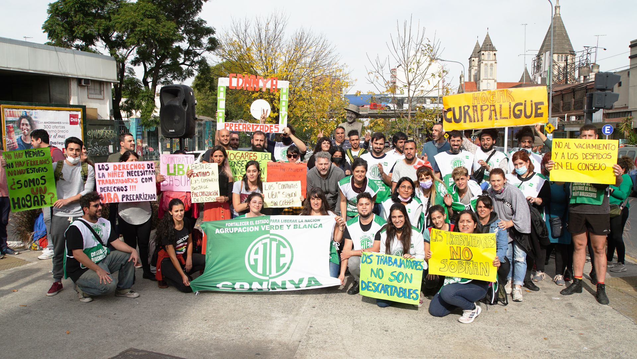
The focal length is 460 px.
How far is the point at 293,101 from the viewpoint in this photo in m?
21.3

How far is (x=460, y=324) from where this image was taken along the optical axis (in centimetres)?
489

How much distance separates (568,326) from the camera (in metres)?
4.86

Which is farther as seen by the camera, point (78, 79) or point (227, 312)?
point (78, 79)

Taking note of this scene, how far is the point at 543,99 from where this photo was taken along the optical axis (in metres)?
7.21

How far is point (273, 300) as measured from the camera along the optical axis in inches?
219

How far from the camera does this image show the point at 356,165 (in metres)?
6.32

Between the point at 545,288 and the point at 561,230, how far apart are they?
82cm

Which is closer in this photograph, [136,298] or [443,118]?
[136,298]

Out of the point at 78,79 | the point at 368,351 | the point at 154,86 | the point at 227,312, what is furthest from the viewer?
the point at 154,86

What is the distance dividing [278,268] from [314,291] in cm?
61

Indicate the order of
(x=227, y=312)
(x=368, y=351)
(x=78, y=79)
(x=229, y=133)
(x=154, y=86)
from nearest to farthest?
(x=368, y=351) → (x=227, y=312) → (x=229, y=133) → (x=78, y=79) → (x=154, y=86)

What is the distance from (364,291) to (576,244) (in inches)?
111

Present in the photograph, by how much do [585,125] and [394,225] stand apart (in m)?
3.14

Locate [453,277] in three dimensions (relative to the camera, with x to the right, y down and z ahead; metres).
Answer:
(1.52, 1.11, 5.22)

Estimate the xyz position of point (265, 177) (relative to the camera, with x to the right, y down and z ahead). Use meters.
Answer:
(-0.84, -0.04, 7.30)

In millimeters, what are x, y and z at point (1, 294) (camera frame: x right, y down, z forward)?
(-3988, 1438, 5809)

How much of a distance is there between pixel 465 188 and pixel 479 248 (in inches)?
50.3

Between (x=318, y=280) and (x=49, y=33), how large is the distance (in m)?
29.4

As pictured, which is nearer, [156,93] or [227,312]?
[227,312]

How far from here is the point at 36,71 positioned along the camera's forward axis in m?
19.1

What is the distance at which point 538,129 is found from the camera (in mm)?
6969

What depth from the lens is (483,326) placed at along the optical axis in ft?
15.9
